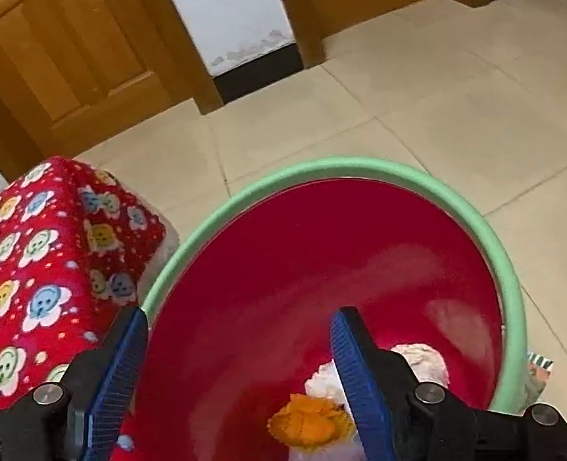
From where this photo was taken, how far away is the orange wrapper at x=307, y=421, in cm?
35.2
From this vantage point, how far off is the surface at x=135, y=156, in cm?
149.2
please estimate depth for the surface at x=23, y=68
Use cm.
133.9
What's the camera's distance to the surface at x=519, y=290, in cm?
17.1
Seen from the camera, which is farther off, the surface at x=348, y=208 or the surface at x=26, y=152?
surface at x=26, y=152
